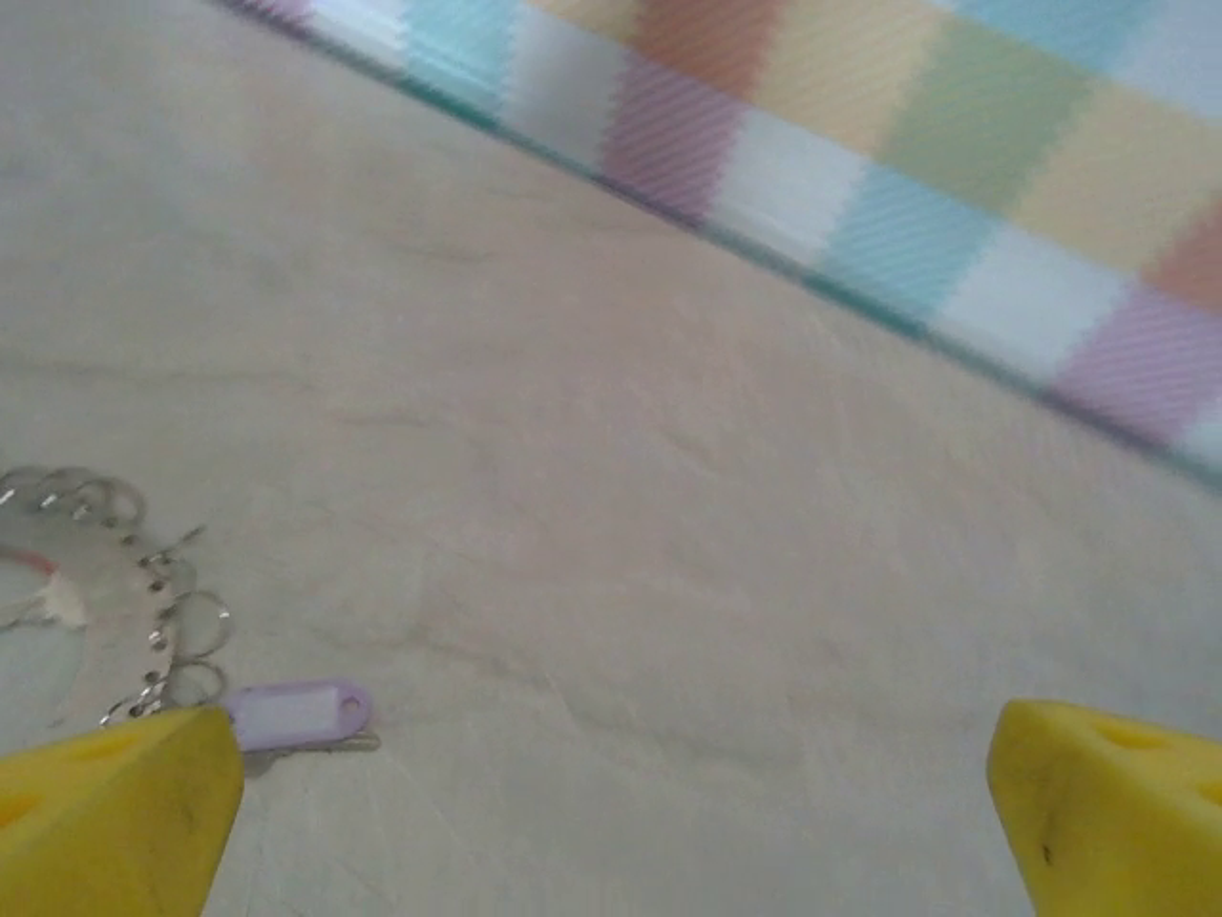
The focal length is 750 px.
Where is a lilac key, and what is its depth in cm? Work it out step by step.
Location: (296, 713)
Endpoints: (295, 682), (302, 748)
Apparent size = sqrt((302 - 295)**2 + (748 - 682)**2) = 66 px
True size ~ 2.3 cm
Distance = focal length * true size / apparent size = 750 * 2.3 / 66 = 26.1 cm
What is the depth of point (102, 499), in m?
0.288
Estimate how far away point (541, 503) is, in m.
0.336
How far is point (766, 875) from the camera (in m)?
0.256
